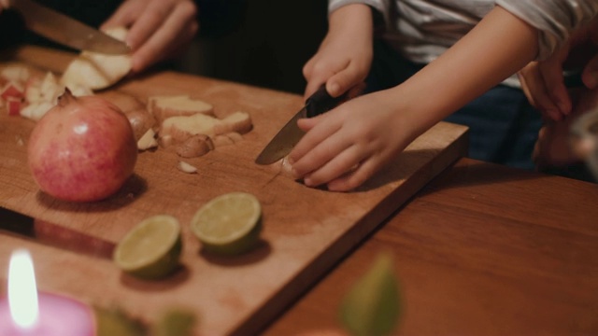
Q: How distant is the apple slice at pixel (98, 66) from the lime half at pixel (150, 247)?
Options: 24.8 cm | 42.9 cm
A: 42.9 cm
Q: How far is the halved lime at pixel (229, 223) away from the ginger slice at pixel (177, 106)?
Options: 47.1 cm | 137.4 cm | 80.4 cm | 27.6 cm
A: 27.6 cm
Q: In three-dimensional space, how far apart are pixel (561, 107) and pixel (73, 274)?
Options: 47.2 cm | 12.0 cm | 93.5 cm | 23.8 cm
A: 47.2 cm
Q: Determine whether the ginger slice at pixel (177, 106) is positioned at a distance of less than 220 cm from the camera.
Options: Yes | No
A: Yes
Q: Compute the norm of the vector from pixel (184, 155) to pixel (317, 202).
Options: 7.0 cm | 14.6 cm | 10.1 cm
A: 14.6 cm
